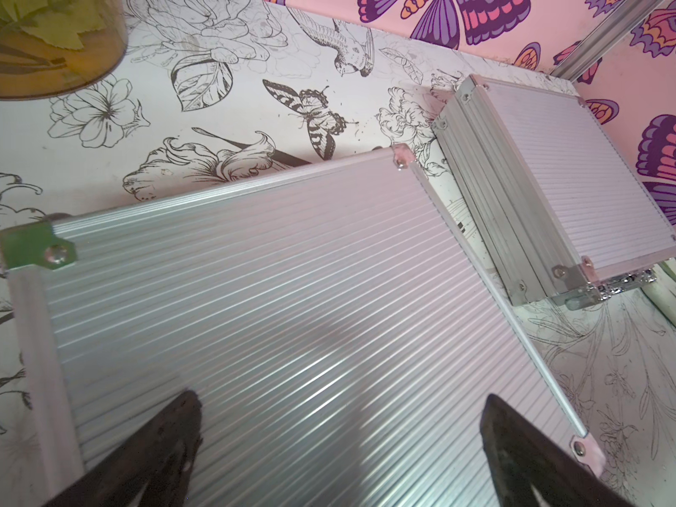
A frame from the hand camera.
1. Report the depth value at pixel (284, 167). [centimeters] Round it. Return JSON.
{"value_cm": 23}
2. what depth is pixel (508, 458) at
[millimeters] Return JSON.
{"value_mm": 83}
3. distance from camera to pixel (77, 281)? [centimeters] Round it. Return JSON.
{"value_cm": 11}
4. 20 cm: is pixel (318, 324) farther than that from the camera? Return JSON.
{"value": false}
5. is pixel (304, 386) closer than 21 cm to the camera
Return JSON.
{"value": true}
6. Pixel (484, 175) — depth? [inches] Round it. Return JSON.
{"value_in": 11}
